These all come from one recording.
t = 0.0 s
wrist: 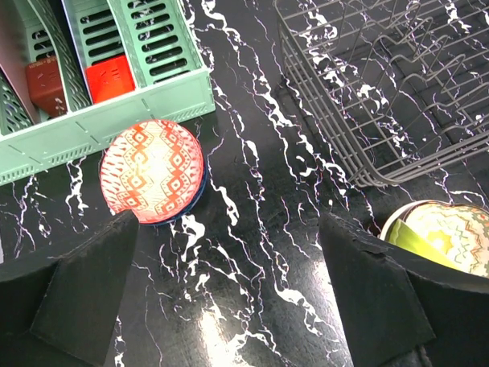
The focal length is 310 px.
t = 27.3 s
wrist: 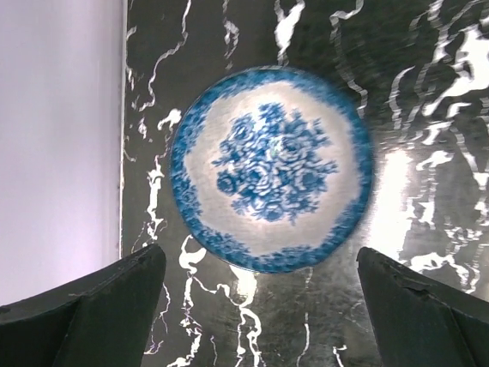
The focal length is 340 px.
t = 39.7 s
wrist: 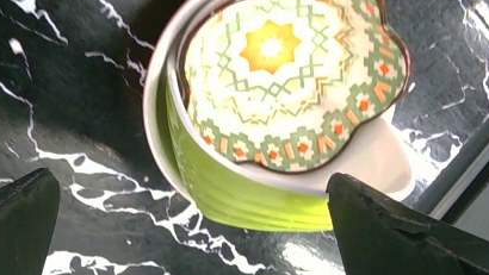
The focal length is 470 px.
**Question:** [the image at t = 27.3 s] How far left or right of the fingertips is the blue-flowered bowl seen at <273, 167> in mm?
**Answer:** 6 millimetres to the right.

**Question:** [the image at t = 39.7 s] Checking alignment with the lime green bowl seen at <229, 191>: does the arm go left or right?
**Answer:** Right.

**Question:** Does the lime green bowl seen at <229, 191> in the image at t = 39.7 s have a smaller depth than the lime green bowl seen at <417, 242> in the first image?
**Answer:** Yep.

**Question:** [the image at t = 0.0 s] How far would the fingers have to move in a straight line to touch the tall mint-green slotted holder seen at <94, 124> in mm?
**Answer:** 291 millimetres.

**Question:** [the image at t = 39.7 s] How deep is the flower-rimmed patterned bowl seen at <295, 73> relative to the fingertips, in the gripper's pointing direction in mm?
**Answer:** 81 millimetres.

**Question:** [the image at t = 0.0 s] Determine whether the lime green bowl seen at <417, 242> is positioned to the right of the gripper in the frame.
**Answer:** Yep.

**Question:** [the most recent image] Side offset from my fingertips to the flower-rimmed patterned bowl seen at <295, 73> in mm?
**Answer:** 47 millimetres to the right.

